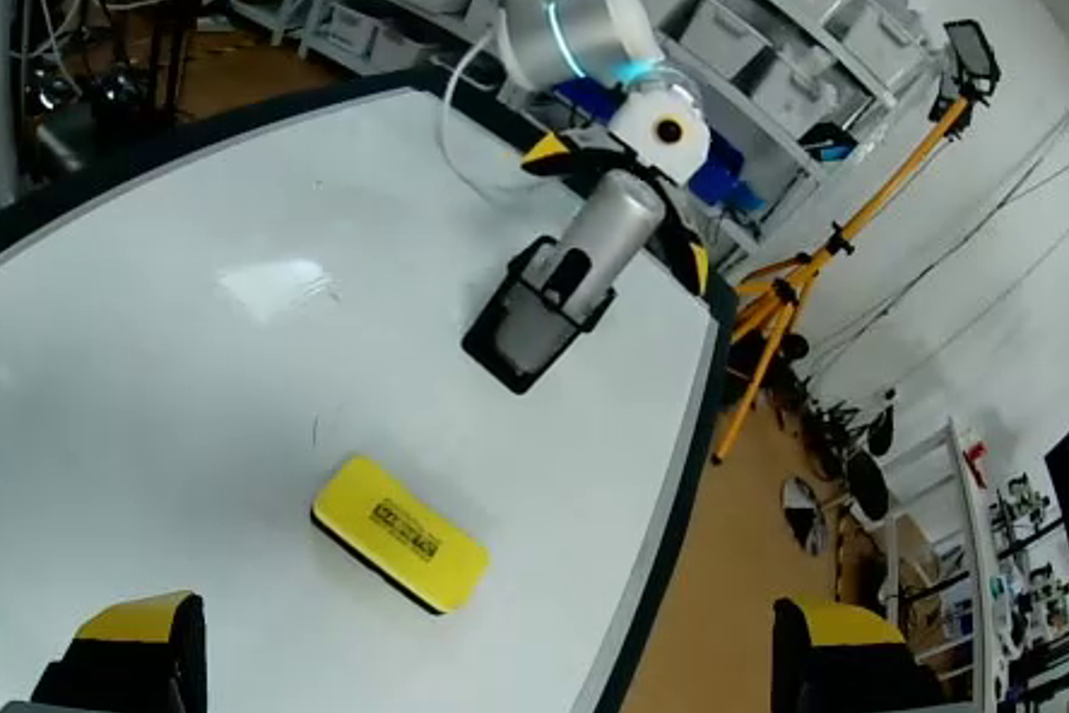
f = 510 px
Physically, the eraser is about 11.1 cm in length.
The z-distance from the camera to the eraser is 29.3 cm.
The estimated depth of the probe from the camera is 37.5 cm.
